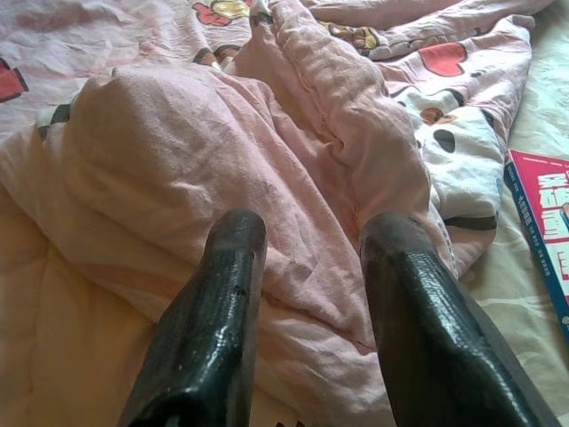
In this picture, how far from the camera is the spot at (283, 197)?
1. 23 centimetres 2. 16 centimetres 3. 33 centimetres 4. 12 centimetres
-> 2
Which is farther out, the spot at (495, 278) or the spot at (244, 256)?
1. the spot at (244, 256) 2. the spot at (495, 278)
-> 2
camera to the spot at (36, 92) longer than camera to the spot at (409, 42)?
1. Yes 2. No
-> 2
